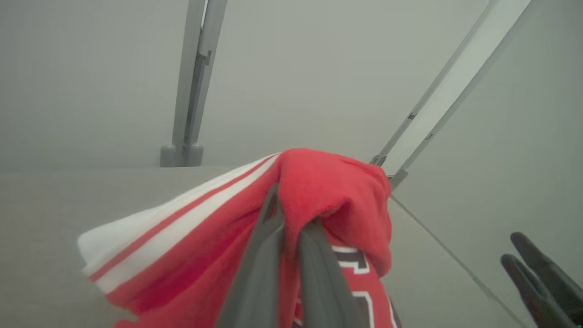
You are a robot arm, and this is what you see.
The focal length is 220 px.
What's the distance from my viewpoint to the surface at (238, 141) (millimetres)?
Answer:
about 736 millimetres
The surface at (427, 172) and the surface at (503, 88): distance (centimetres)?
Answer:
about 43.2 centimetres
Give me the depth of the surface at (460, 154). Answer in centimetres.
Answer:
about 92.2 centimetres
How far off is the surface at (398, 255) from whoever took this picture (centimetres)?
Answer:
about 40.0 centimetres
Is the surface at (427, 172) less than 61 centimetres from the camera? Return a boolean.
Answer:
false
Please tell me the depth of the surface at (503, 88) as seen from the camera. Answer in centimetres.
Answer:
about 80.7 centimetres
